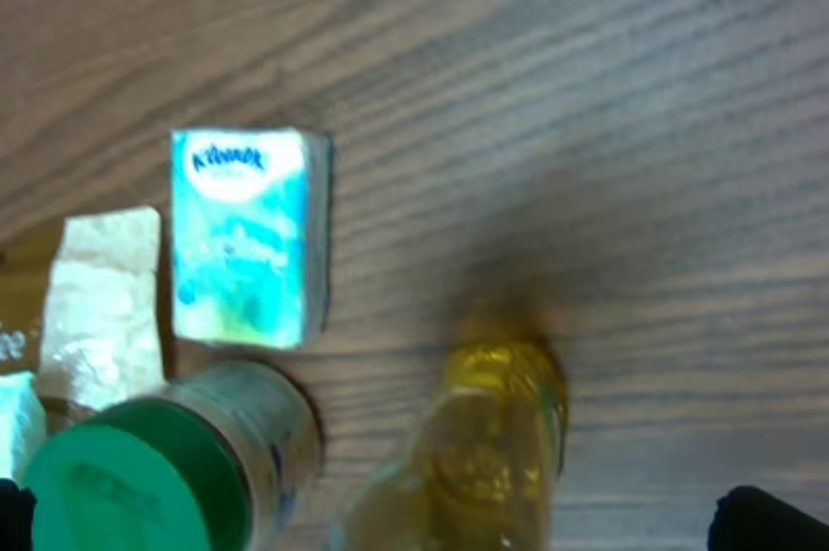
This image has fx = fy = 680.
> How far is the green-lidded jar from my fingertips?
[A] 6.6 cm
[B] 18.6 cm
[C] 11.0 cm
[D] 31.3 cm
C
